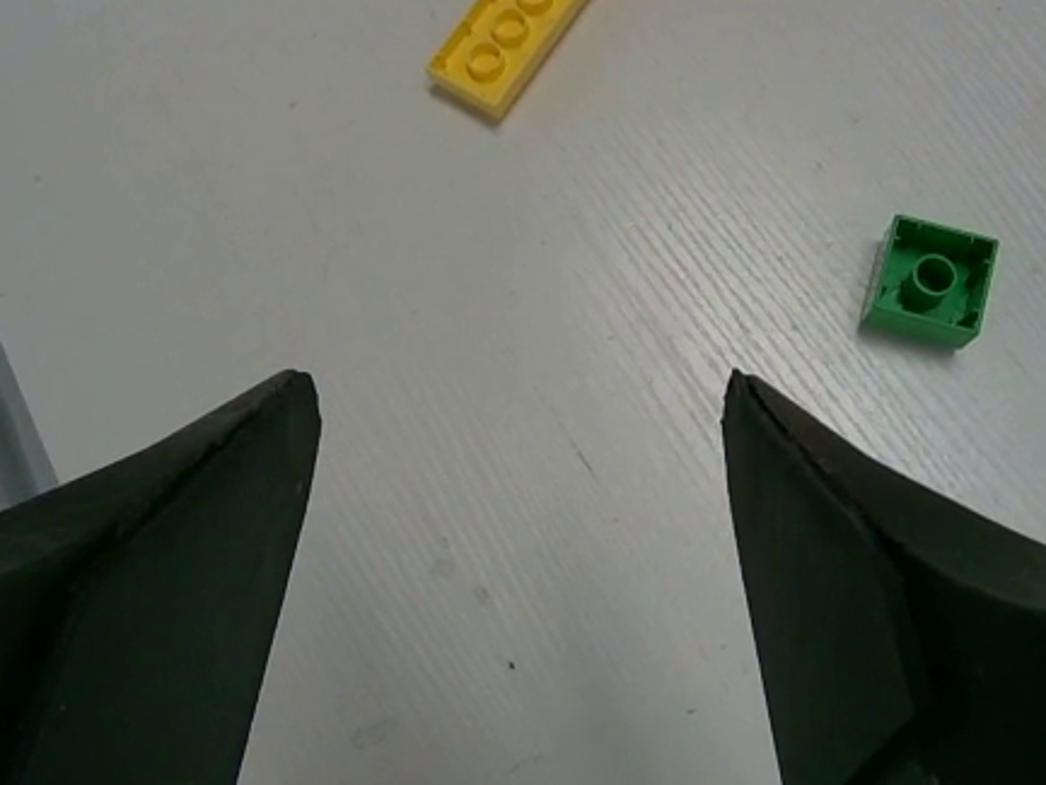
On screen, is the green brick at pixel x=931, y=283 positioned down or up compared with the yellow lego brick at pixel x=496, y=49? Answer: down
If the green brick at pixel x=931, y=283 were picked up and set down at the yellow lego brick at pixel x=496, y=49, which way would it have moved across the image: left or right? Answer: left
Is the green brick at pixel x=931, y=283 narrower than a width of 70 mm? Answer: yes
